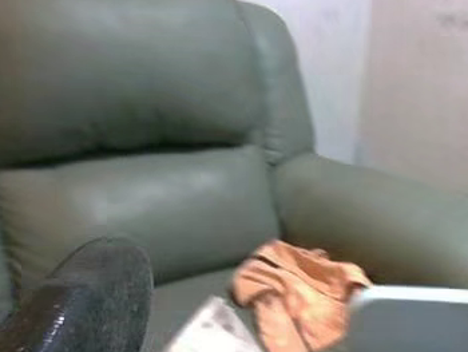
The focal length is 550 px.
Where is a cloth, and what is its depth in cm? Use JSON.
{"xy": [297, 291], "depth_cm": 91.6}
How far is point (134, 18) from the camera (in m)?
0.947
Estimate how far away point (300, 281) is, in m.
0.939
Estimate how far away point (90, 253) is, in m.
0.091
